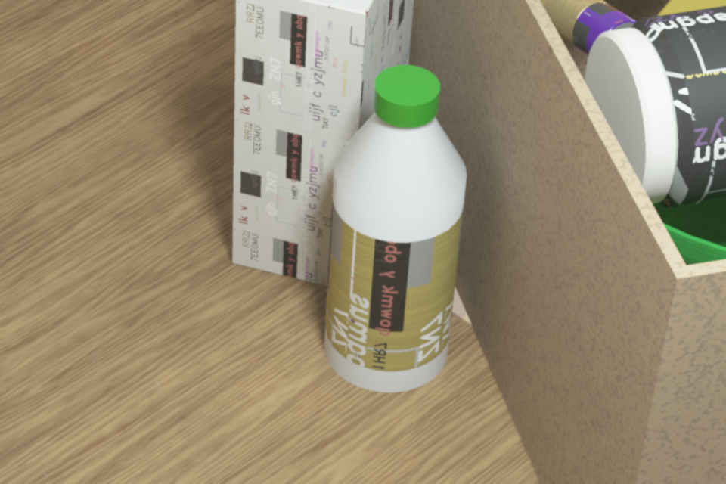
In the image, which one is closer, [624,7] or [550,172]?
[550,172]

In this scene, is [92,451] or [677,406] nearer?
[677,406]

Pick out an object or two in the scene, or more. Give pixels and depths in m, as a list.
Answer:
- jar [667, 102]: 0.955 m

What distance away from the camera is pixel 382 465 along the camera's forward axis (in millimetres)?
1066

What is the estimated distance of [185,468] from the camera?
1059 mm

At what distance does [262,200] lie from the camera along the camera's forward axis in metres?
1.130

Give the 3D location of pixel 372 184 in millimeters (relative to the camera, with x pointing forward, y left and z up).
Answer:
(1022, -4, 27)

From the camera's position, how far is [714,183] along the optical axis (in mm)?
974

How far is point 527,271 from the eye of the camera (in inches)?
40.67

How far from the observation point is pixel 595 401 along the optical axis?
964 millimetres

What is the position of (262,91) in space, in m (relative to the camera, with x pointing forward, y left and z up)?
(1.083, 0.049, 0.074)

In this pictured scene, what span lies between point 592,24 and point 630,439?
22.2cm

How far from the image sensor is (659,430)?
2.981ft

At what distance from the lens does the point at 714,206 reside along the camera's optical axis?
3.656ft

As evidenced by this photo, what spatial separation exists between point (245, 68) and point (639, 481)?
0.294m

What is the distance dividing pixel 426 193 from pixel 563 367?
0.103 m

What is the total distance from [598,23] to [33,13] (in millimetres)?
412
